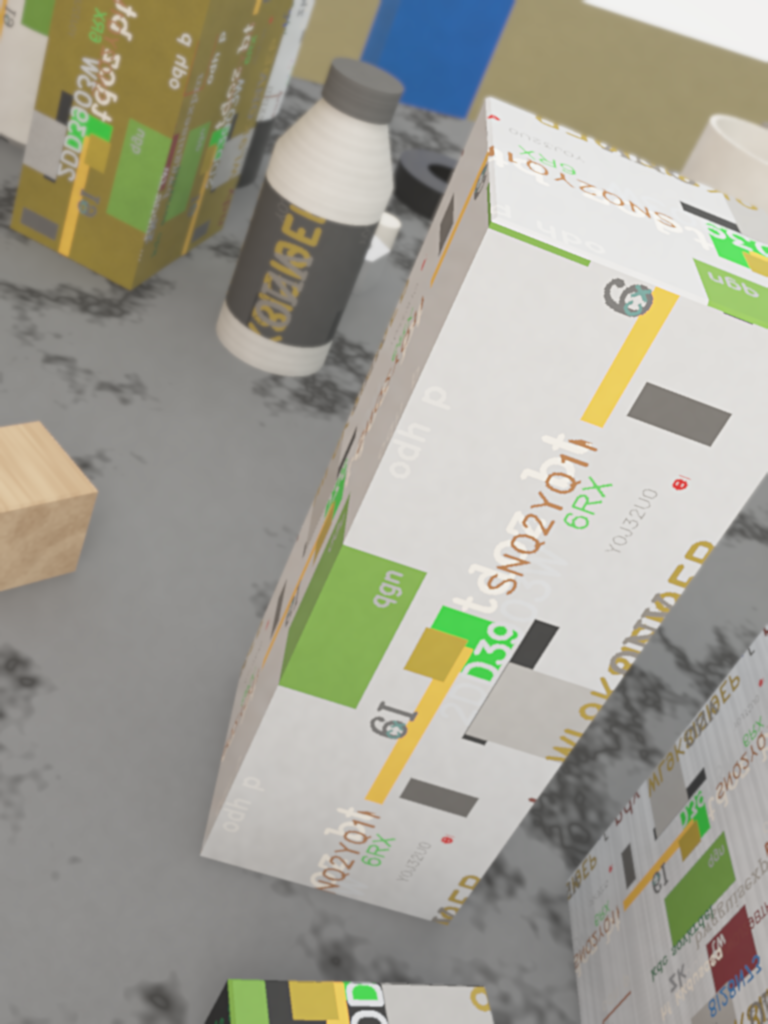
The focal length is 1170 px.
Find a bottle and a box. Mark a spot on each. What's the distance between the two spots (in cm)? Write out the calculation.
Bottle: at (313, 224), depth ≈ 46.7 cm
Box: at (499, 515), depth ≈ 23.8 cm
Difference in the image plane ≈ 12.6 cm
Depth difference = 46.7 − 23.8 = 22.9 cm
Straight-line distance = √(difference in the image plane² + depth difference²) = √(12.6² + 22.9²) = 26.1 cm
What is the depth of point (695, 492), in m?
0.232
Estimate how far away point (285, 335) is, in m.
0.497
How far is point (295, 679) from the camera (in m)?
0.268
